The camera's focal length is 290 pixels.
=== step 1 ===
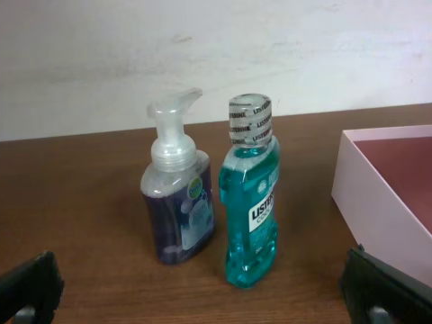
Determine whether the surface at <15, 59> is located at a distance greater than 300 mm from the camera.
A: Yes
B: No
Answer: A
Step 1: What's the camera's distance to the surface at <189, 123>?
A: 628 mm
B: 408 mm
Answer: A
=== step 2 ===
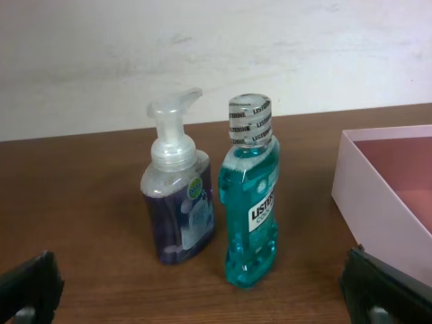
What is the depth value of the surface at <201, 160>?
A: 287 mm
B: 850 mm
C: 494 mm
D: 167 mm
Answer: A
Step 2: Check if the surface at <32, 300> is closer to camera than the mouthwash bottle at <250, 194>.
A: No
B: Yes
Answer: B
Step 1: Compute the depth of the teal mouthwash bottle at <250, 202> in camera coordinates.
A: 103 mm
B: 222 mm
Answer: B
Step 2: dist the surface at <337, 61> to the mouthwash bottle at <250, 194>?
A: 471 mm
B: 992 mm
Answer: A
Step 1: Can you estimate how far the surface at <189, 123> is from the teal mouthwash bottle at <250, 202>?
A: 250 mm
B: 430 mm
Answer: B
